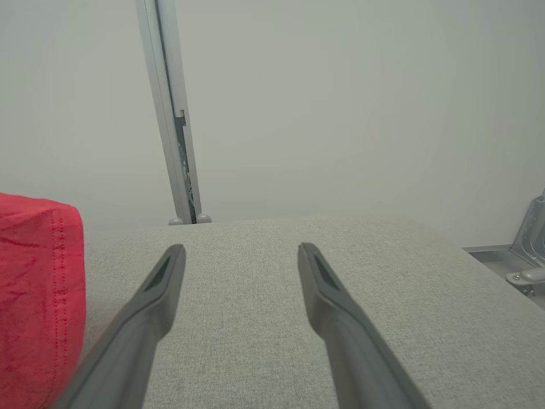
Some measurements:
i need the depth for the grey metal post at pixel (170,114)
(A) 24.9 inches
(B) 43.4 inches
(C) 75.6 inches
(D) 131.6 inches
(A)
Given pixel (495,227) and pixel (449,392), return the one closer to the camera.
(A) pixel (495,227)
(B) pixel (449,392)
(B)
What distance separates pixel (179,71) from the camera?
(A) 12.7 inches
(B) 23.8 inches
(B)
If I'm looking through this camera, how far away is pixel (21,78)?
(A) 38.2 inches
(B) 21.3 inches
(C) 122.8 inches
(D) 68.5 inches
(B)
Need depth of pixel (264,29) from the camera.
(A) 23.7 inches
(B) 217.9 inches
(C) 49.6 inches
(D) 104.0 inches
(A)
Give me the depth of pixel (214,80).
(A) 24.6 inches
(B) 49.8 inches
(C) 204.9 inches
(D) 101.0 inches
(A)
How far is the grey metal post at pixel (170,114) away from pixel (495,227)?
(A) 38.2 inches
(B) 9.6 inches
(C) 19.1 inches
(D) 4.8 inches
(A)
